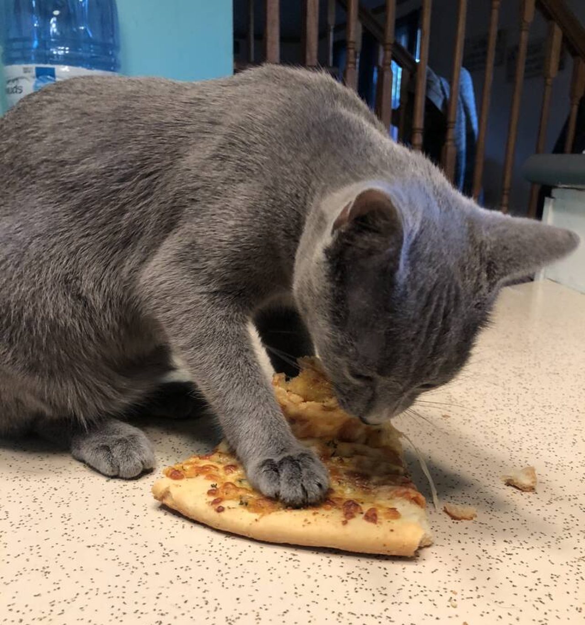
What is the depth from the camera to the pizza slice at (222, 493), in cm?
29.8
